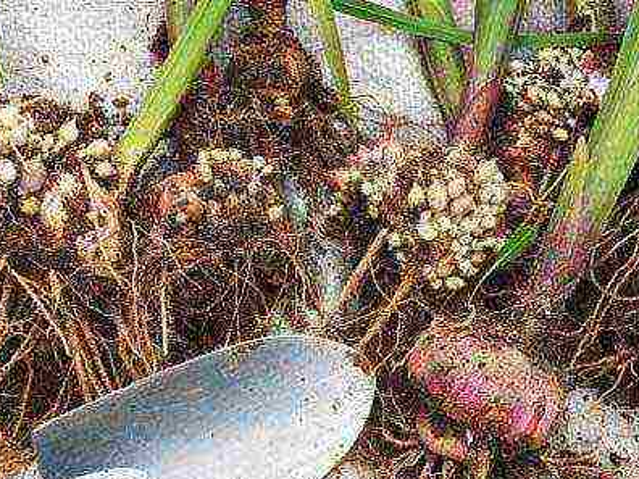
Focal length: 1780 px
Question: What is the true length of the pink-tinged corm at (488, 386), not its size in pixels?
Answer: 6.6 centimeters

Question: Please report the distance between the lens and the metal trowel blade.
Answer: 75.0 centimeters

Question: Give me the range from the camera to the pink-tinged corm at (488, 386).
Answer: 73.3 centimeters

